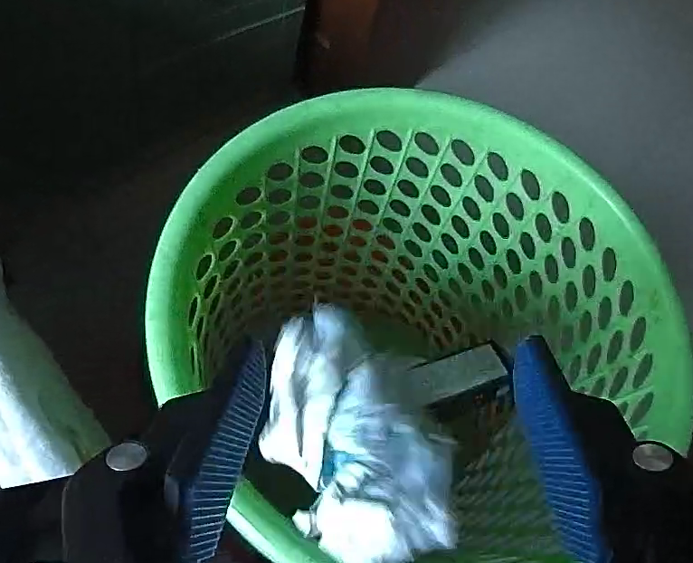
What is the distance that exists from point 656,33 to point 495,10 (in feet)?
2.691

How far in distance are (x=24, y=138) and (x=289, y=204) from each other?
27.89 inches

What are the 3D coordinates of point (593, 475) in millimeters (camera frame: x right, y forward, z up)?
(36, 75, -30)

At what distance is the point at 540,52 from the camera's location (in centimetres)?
159.0

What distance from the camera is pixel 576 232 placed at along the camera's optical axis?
0.318m

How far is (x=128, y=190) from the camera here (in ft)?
3.478

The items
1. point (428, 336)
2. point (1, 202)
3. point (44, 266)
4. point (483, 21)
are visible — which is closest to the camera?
point (428, 336)

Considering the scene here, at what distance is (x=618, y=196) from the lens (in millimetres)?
295

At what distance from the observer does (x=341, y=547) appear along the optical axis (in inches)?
7.38

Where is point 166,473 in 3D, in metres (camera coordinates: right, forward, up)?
(-0.028, 0.079, -0.030)

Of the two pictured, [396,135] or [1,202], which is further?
[1,202]

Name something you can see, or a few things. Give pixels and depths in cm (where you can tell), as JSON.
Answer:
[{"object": "green perforated basket", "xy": [422, 128], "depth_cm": 31.0}, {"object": "dark flat box", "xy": [463, 372], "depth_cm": 39.5}, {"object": "crumpled white paper wad", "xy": [357, 446]}]

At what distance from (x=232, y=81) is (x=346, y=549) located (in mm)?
1034

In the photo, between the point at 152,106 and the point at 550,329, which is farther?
the point at 152,106

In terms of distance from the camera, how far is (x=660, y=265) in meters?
0.278

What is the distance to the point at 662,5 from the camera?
2.025 m

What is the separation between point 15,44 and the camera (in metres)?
0.633

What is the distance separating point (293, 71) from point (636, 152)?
40.78 inches
